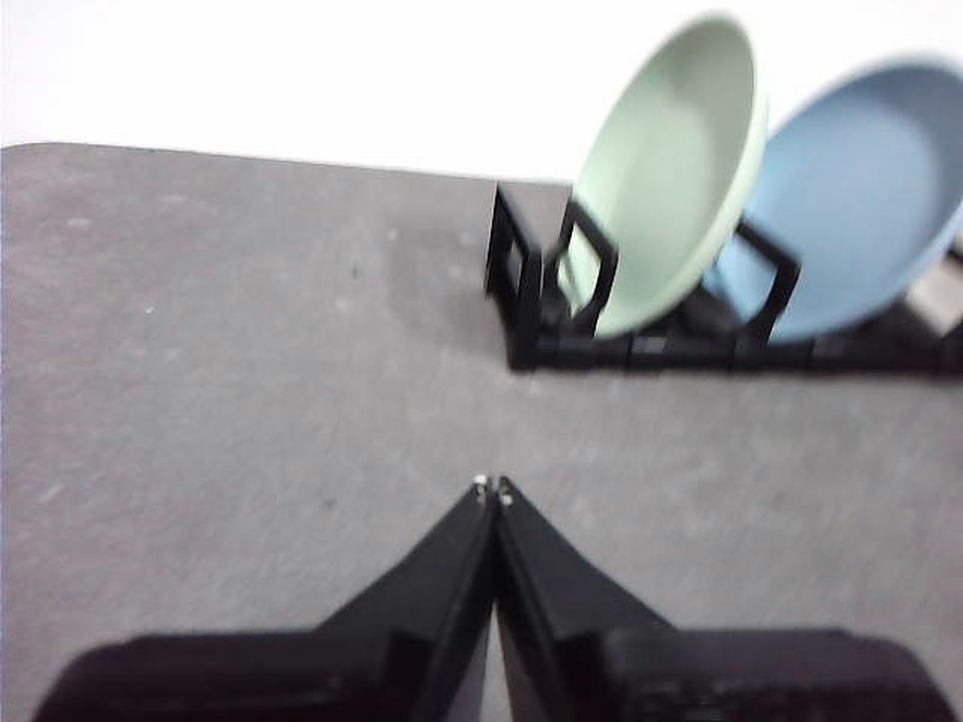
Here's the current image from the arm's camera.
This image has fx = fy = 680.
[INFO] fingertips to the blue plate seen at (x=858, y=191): 17 inches
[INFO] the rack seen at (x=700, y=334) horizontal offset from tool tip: right by 5 inches
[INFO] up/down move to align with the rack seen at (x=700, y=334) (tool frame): down by 3 inches
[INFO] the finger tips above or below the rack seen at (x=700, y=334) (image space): below
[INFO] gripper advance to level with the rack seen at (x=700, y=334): 13 inches
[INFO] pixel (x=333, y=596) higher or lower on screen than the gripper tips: lower
